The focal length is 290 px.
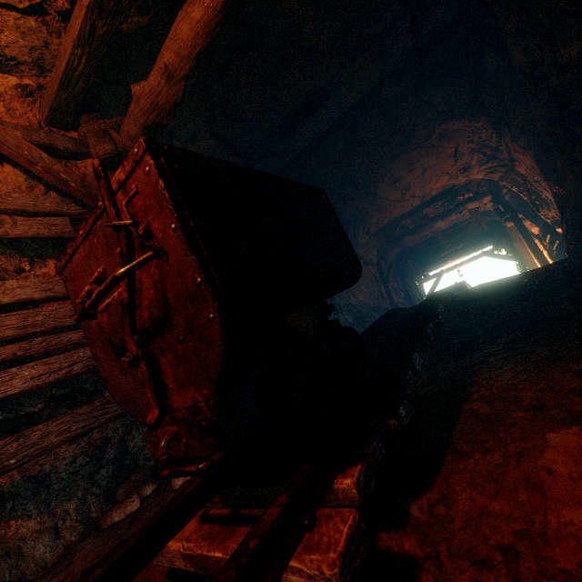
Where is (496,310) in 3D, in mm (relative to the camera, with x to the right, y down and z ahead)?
(2436, 232, 3457)

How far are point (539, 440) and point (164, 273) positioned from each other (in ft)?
5.22

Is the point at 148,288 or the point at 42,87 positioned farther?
the point at 42,87

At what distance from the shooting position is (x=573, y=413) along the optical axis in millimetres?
1154

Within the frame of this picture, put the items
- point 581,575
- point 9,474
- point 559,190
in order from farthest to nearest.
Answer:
1. point 559,190
2. point 9,474
3. point 581,575

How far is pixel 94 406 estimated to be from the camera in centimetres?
278

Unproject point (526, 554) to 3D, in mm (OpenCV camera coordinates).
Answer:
(690, 773, 854)

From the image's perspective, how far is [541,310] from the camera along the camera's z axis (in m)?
2.86

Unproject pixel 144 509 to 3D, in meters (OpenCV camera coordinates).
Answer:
(-1.26, 1.87, 2.49)

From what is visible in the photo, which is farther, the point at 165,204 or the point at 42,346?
the point at 42,346

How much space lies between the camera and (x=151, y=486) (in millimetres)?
2871

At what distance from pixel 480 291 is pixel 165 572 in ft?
17.2

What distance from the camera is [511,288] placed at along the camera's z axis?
4473 mm

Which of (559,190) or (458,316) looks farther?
(559,190)

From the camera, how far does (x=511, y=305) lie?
341 cm

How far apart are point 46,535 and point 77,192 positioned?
3.21 metres

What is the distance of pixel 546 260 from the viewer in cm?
778

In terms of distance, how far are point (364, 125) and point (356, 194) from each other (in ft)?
7.03

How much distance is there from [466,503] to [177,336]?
4.27 ft

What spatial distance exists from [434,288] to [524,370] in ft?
52.1

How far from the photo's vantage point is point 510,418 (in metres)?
1.35

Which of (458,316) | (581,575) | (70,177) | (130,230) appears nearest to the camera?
(581,575)

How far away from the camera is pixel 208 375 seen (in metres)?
1.06
